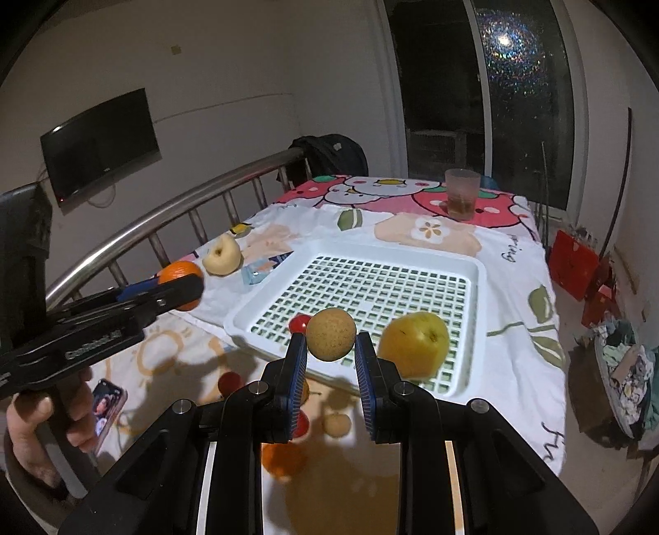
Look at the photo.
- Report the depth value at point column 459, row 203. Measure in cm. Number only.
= 51.7
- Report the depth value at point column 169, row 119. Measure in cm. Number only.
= 123.6
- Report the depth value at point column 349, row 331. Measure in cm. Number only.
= 12.2
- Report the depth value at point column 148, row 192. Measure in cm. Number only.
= 130.0
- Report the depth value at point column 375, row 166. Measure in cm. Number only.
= 205.9
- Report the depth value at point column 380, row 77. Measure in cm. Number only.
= 152.5
